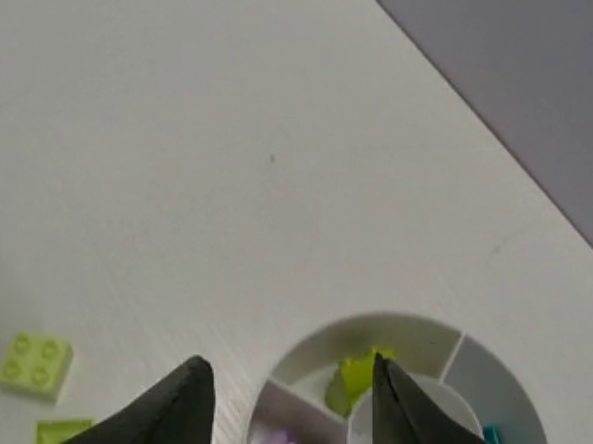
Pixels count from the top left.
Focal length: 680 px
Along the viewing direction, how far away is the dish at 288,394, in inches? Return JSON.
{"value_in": 12.4}
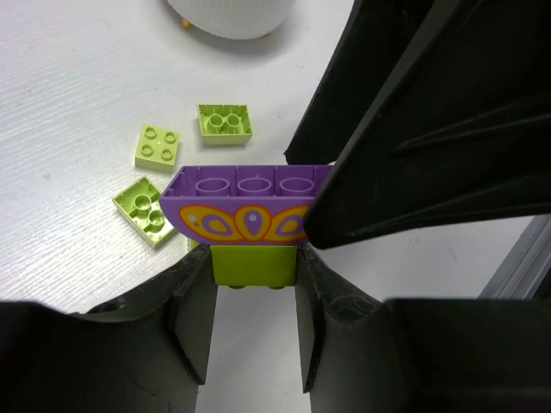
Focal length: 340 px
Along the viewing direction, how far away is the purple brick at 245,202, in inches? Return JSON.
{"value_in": 4.5}
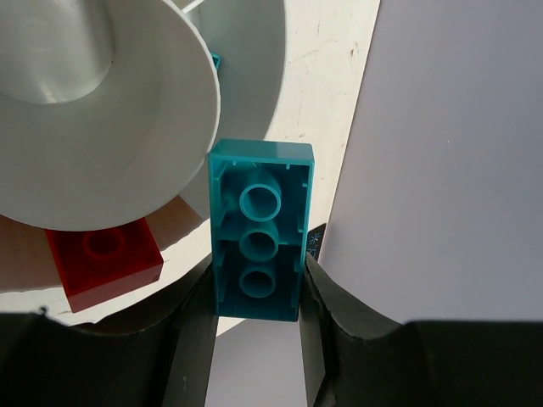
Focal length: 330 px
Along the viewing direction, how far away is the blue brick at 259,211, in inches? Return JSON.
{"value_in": 4.3}
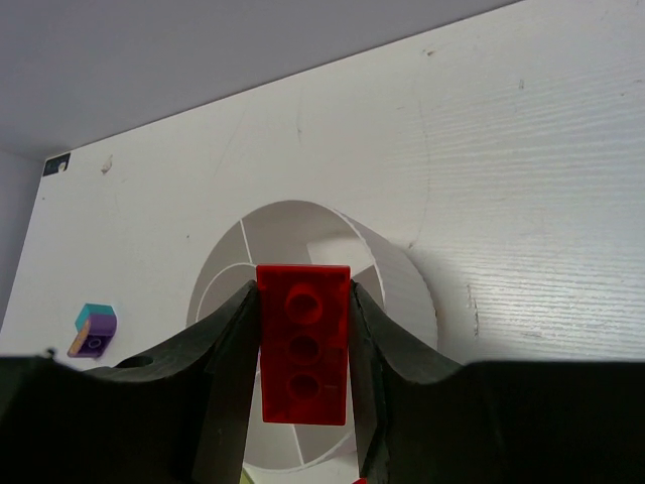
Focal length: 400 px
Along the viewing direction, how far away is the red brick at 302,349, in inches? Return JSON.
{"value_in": 5.7}
